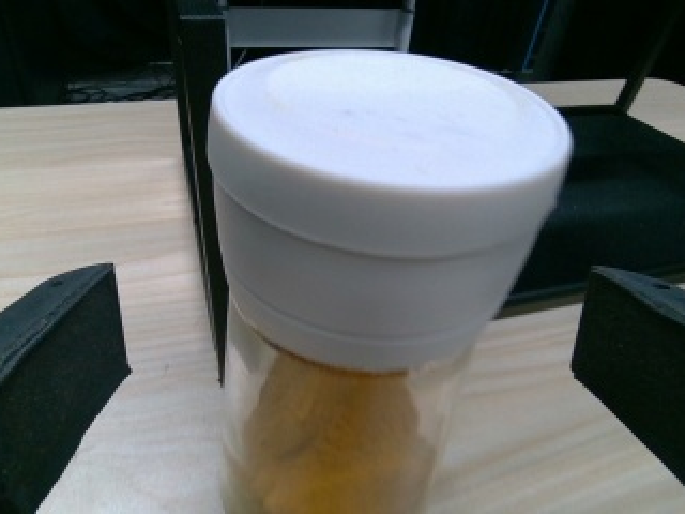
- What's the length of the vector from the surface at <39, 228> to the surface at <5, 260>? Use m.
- approx 0.031 m
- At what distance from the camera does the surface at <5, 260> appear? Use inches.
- Estimated at 9.1 in.
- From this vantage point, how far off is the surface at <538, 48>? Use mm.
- 2270 mm or so.
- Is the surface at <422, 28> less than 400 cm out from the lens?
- yes
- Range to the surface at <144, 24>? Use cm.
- It's 185.3 cm away.
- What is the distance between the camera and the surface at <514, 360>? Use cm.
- Approximately 23.0 cm.
